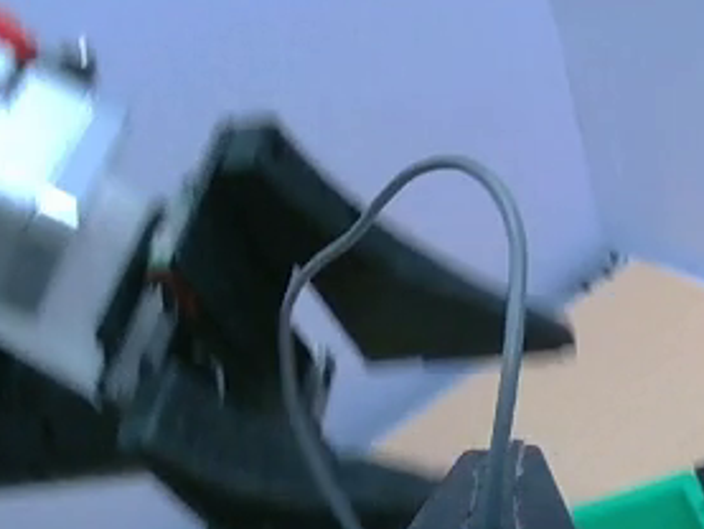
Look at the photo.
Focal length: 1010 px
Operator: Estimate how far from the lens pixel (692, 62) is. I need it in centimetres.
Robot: Somewhere near 77.9 cm.
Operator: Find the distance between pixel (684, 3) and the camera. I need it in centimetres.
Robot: 75.7 cm.
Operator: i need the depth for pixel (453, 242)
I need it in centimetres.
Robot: It's roughly 91.1 cm from the lens.
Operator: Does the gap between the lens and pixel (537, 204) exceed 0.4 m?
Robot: Yes
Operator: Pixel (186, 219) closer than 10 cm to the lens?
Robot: No
